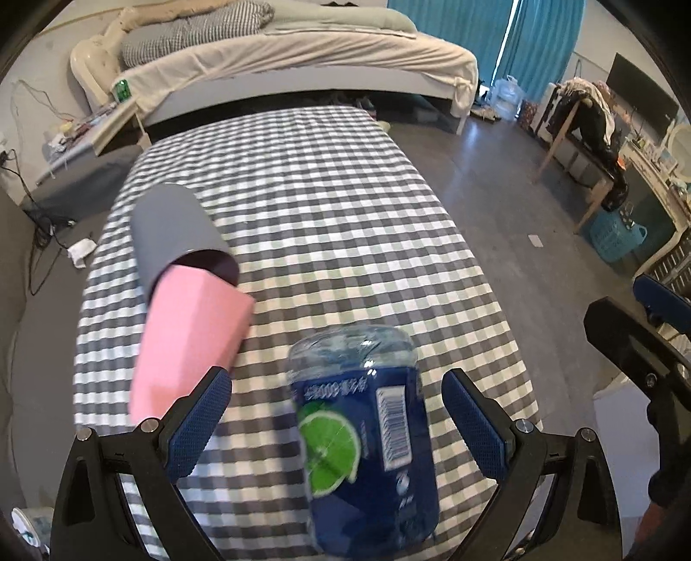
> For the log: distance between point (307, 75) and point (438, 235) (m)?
They're about 1.252 m apart.
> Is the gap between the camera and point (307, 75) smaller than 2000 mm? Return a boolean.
true
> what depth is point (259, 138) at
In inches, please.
12.3 in, roughly.
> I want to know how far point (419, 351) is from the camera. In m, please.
Roughly 0.181 m.
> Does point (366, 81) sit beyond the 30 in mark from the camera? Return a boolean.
true
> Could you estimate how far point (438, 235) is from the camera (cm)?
It's roughly 23.4 cm from the lens.
